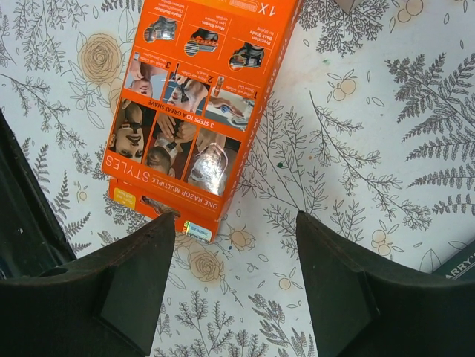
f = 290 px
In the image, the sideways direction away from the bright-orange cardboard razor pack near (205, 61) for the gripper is right.
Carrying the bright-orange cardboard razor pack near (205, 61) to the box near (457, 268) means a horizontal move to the right in the frame.
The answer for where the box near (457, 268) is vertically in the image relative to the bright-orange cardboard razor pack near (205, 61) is down.
